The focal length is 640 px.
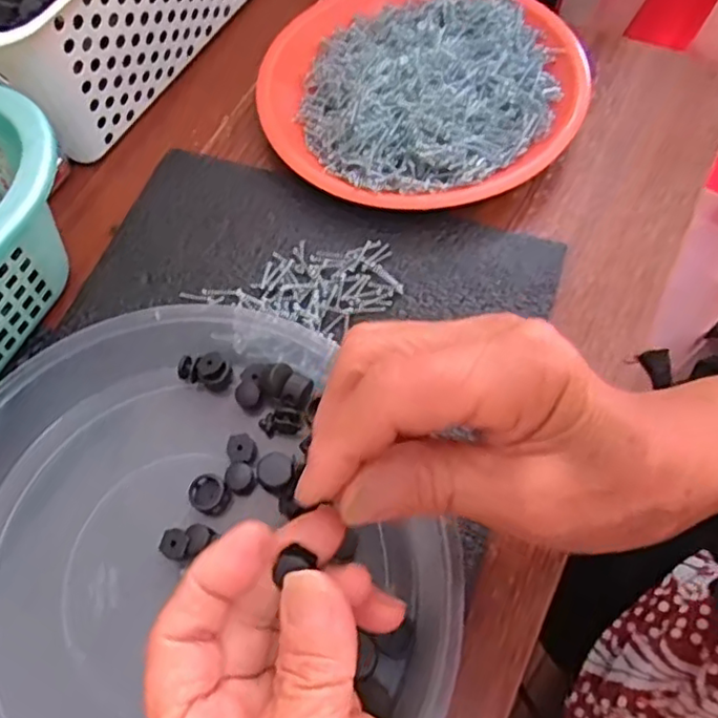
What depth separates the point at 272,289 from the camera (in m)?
0.35

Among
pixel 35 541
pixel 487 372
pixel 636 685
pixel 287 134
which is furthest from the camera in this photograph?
pixel 287 134

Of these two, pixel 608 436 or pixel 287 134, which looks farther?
pixel 287 134

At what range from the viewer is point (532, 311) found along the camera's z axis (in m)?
0.34

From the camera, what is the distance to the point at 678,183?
0.39 meters

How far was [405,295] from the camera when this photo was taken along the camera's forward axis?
1.142 ft

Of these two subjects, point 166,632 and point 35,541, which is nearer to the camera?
point 166,632

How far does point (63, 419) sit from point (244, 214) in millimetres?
151

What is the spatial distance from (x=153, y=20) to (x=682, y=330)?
871 mm

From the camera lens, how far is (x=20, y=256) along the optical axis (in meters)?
0.30

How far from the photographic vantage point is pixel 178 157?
1.258 ft

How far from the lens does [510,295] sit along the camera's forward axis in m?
0.34

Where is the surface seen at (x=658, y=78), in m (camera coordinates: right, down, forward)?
(0.189, -0.180, 0.422)

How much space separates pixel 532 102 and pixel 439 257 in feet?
0.37

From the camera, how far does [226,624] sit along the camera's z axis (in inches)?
8.20

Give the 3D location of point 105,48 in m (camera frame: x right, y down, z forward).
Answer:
(-0.148, -0.182, 0.352)

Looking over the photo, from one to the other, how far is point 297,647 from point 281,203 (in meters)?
0.26

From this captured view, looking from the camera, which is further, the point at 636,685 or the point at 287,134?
the point at 287,134

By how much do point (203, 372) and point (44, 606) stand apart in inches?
4.97

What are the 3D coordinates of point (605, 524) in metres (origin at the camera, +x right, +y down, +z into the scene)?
(0.068, 0.045, 0.191)

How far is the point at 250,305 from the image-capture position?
34.1cm

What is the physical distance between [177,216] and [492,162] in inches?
7.25

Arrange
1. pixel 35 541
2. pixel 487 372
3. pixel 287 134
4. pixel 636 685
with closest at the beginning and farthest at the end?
pixel 487 372, pixel 35 541, pixel 636 685, pixel 287 134
